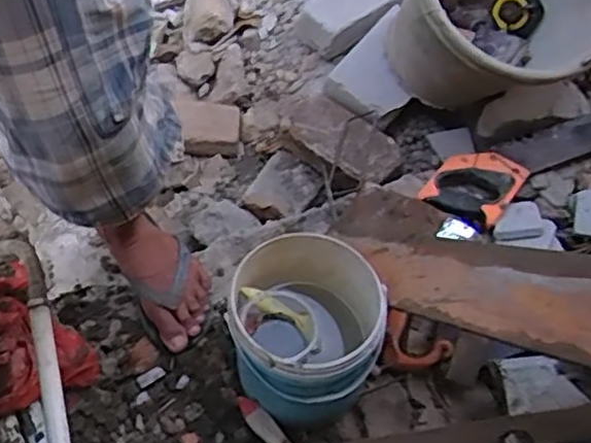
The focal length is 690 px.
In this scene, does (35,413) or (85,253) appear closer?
(35,413)

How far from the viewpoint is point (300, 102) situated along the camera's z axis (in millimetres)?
1227

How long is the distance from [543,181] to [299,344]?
1.646 ft

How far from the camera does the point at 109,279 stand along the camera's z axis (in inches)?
42.01

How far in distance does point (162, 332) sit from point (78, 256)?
0.229m

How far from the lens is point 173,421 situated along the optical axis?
904 mm

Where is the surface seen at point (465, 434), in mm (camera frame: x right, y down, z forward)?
(194, 249, 867)

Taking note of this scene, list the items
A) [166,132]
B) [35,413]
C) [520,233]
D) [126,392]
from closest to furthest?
[166,132] < [35,413] < [126,392] < [520,233]

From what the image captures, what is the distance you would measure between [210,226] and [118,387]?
0.311 metres

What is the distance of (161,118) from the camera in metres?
0.636

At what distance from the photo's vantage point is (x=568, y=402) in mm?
855

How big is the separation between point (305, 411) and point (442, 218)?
33.9 centimetres

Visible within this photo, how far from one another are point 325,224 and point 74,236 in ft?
1.326

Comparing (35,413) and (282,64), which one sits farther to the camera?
(282,64)

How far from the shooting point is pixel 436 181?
1113 mm

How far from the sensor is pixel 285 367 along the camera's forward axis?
0.762m

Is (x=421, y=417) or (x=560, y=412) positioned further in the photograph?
(x=421, y=417)

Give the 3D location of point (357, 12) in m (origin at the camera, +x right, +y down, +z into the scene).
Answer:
(0.105, -0.365, 1.221)

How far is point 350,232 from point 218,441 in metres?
0.339

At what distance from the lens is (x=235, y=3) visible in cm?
129.5

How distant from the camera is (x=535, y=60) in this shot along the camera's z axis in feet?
3.914

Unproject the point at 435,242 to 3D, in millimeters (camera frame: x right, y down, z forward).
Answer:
(163, 24, 869)

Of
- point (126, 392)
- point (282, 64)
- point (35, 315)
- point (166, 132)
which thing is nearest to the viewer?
point (166, 132)
